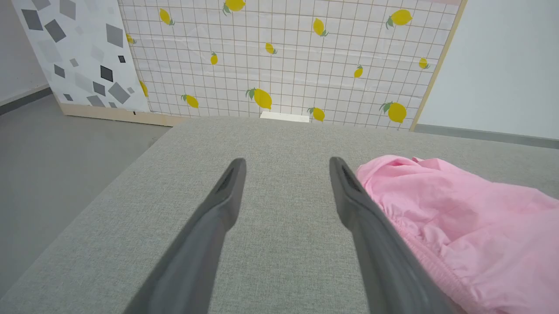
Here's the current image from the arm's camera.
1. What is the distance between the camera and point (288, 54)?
801 mm
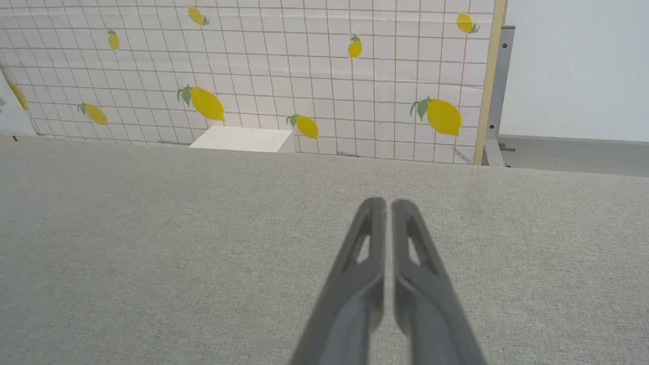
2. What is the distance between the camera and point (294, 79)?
908 mm
